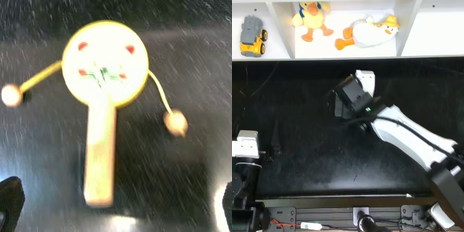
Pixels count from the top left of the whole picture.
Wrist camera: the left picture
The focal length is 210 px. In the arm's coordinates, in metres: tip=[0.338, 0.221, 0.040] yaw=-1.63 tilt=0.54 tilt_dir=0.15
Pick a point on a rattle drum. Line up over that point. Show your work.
Rattle drum: pixel (104, 64)
Where the gripper would land: (128, 172)
Offset right in the image ≈ -0.014 m
Offset up in the image ≈ 0.059 m
Image right, in the arm's axes = (cos(yaw), sin(yaw)) = (cos(-1.63), sin(-1.63)) = (-0.059, -0.998)
Image up, in the arm's axes = (-sin(yaw), cos(yaw)) = (0.998, -0.059)
Move = offset right × image right + offset up × image up = -0.014 × (-0.059, -0.998) + 0.059 × (0.998, -0.059) = (0.060, 0.010) m
Goal = tip + move = (0.338, 0.221) + (0.060, 0.010) = (0.398, 0.231) m
Length of the move = √(0.060² + 0.010²) = 0.061 m
Lined up already (within 0.02 m)? 0.061 ≥ 0.02, so no
